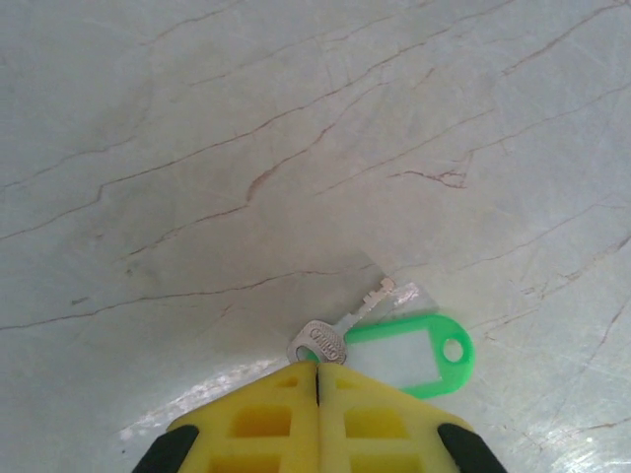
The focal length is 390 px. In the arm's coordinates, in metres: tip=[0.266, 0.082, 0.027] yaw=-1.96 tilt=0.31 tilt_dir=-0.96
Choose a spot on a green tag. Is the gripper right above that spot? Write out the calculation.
Green tag: pixel (409, 357)
Spot straight below the gripper: (307, 355)
Error right in the picture ~ 0.031 m
Error up in the picture ~ -0.005 m
Picture right, in the arm's axes = (cos(yaw), sin(yaw)) = (cos(-1.96), sin(-1.96)) = (-0.379, -0.925)
Picture up, in the arm's axes = (-sin(yaw), cos(yaw)) = (0.925, -0.379)
Move = error right * picture right + error up * picture up = 0.031 * (-0.379, -0.925) + (-0.005) * (0.925, -0.379) = (-0.016, -0.027) m
Goal = tip + move = (0.266, 0.082) + (-0.016, -0.027) = (0.250, 0.055) m
Length of the move = sqrt((-0.016)**2 + (-0.027)**2) = 0.031 m
Lined up (within 0.02 m)? 0.031 >= 0.02, so no
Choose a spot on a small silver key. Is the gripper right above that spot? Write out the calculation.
Small silver key: pixel (334, 340)
Spot straight below the gripper: (307, 355)
Error right in the picture ~ 0.007 m
Error up in the picture ~ 0.004 m
Picture right, in the arm's axes = (cos(yaw), sin(yaw)) = (cos(-1.96), sin(-1.96)) = (-0.379, -0.925)
Picture up, in the arm's axes = (-sin(yaw), cos(yaw)) = (0.925, -0.379)
Move = error right * picture right + error up * picture up = 0.007 * (-0.379, -0.925) + 0.004 * (0.925, -0.379) = (0.001, -0.008) m
Goal = tip + move = (0.266, 0.082) + (0.001, -0.008) = (0.267, 0.074) m
Length of the move = sqrt(0.001**2 + (-0.008)**2) = 0.008 m
Lined up (within 0.02 m)? 0.008 < 0.02, so yes
